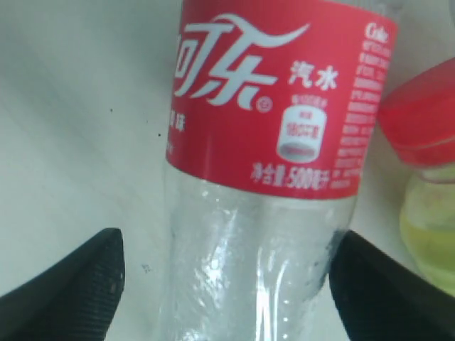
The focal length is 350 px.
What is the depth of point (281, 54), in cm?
7.7
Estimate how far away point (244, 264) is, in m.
0.095
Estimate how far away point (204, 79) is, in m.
0.085
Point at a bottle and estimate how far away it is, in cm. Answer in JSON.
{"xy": [277, 96], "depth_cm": 7.8}
